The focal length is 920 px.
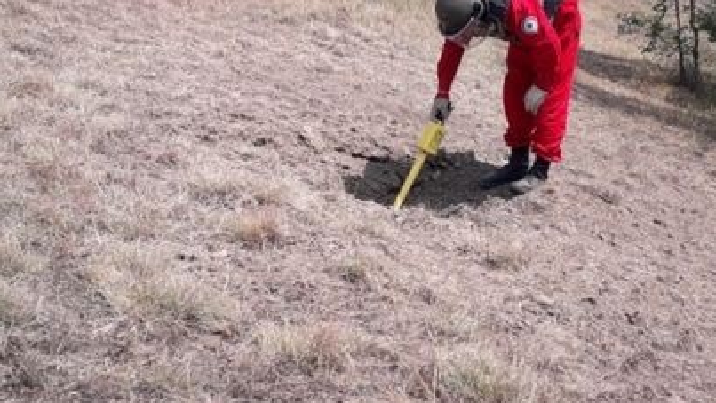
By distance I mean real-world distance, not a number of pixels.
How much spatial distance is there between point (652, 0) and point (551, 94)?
23.8m

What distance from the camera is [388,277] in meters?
3.99

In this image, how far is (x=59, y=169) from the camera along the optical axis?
172 inches

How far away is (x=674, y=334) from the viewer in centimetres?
410

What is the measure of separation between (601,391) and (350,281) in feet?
3.68

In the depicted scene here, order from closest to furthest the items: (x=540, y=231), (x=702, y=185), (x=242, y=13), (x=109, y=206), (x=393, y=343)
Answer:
(x=393, y=343), (x=109, y=206), (x=540, y=231), (x=702, y=185), (x=242, y=13)

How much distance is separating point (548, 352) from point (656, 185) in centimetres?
315

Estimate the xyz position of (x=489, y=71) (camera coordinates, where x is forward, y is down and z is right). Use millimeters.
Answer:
(8833, -1256, 1274)

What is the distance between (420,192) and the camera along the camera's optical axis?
17.5 ft

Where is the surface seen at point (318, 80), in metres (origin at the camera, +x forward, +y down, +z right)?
(6.70, -0.88, -0.28)

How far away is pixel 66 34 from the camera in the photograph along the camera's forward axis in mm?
6603

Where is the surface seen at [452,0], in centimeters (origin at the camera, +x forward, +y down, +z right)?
(480, -106, 50)

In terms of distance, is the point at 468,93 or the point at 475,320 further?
the point at 468,93

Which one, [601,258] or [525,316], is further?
[601,258]

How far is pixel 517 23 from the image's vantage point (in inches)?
191

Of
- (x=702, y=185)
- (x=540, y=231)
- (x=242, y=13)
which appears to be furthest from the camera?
(x=242, y=13)

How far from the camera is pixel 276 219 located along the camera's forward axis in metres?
4.26

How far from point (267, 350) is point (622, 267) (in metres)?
2.17

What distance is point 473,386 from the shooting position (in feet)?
10.8

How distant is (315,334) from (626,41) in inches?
719

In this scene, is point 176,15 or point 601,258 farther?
point 176,15

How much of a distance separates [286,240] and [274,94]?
2155mm

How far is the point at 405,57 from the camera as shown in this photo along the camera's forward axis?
314 inches
